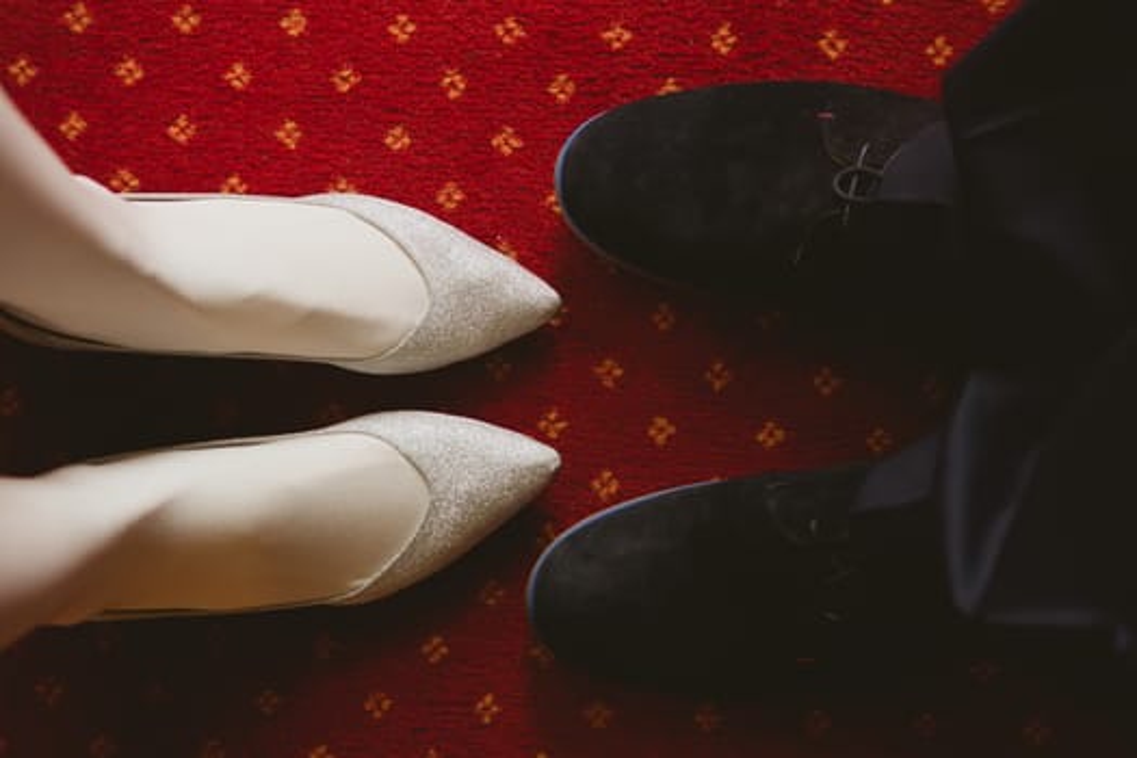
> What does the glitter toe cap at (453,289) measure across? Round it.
I'd estimate 3in.
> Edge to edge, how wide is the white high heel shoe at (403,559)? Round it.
Something like 3in.
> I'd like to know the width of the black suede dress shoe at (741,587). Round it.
Around 4in, I'd say.
